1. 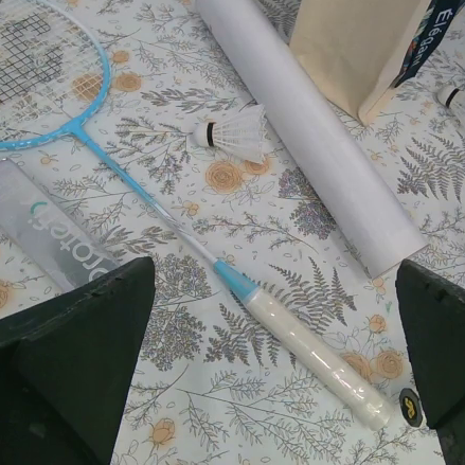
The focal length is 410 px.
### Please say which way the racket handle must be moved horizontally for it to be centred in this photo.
left

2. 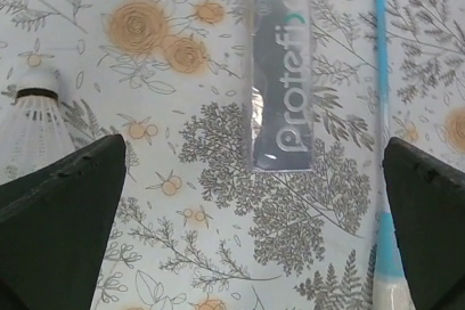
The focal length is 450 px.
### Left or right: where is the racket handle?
right

